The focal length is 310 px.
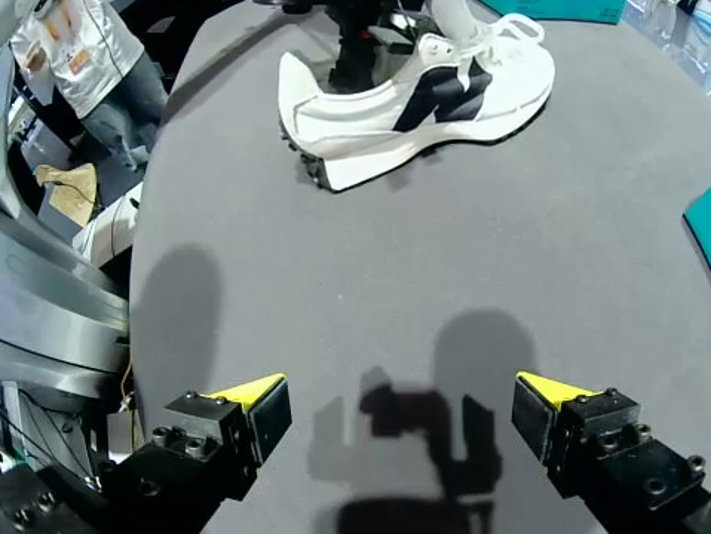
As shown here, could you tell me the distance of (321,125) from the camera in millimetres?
224

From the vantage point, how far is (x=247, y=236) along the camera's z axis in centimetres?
29.0

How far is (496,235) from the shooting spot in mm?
233

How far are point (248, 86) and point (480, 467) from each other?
53.2 centimetres

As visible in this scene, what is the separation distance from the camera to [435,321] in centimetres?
22.1

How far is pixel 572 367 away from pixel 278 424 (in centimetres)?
20.2

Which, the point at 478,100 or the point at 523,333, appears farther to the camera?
the point at 478,100

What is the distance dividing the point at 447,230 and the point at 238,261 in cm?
19.0

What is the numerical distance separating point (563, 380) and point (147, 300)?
1.322ft

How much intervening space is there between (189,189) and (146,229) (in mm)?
80

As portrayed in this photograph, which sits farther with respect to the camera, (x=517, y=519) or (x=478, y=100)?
(x=478, y=100)

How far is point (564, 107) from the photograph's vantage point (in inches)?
10.46

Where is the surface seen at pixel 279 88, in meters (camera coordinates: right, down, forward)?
(-0.063, -0.137, 0.211)

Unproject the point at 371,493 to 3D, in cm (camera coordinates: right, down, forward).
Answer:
(0.5, 16.3, 18.4)

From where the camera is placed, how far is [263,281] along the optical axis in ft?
0.88

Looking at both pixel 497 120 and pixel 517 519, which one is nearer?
pixel 517 519

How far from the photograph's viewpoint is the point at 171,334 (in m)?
0.27

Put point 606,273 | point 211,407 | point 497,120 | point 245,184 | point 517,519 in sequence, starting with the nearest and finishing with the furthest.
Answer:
point 211,407 → point 517,519 → point 606,273 → point 497,120 → point 245,184

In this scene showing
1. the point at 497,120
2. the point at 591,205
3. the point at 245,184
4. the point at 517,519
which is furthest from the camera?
the point at 245,184

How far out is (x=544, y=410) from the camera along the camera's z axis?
77mm

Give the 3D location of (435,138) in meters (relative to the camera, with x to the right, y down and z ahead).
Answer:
(0.071, -0.118, 0.265)

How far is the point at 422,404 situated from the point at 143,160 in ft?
4.44

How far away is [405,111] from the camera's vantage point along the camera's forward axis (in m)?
0.22
